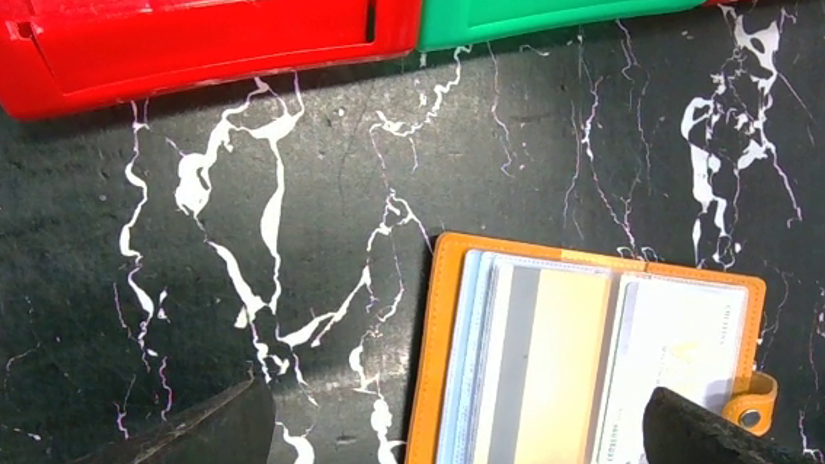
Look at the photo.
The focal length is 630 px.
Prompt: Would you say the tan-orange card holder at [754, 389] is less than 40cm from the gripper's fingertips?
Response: yes

